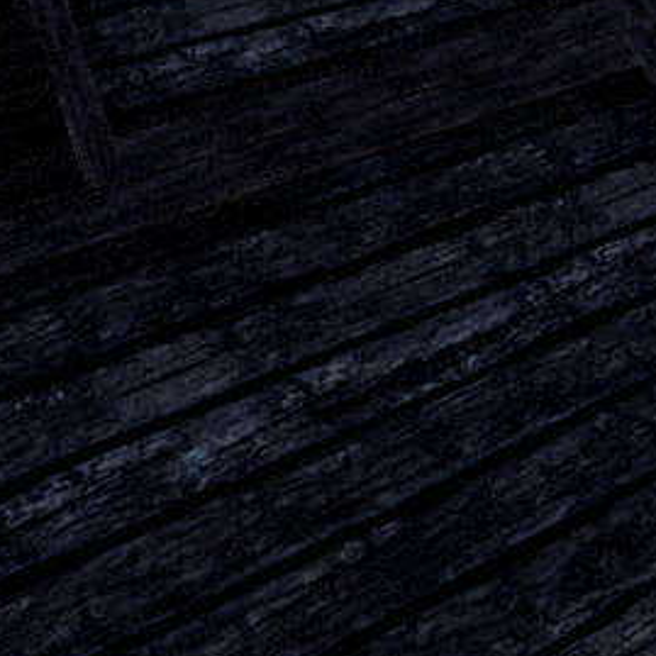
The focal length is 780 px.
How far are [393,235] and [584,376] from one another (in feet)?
2.36

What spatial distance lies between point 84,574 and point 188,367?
0.54 metres

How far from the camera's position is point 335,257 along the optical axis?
2.45 m

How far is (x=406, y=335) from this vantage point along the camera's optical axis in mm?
2389

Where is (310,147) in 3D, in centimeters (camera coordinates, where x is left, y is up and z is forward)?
(5, 60, 252)

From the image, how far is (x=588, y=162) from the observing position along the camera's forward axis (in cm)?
262

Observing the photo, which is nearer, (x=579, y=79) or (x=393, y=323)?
(x=393, y=323)

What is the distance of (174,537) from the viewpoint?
7.20 feet

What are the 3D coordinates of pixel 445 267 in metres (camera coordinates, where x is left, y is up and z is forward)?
(-0.37, 0.20, 2.46)

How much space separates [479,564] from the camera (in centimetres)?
222

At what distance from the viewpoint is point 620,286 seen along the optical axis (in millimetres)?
2484

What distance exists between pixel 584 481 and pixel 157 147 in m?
1.63

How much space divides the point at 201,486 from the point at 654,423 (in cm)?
131

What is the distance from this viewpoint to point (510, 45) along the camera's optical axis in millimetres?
2716

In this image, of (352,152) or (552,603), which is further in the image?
(352,152)

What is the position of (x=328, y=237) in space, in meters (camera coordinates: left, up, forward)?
(-0.01, 0.29, 2.47)

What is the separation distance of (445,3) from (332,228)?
1.06 m

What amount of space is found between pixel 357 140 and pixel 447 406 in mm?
899

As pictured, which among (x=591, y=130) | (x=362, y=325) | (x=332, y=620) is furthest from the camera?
(x=591, y=130)

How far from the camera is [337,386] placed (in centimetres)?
233

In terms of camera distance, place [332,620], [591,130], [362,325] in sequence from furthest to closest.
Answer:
1. [591,130]
2. [362,325]
3. [332,620]

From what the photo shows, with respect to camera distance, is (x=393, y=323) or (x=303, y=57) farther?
(x=303, y=57)

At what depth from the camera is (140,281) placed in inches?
94.0
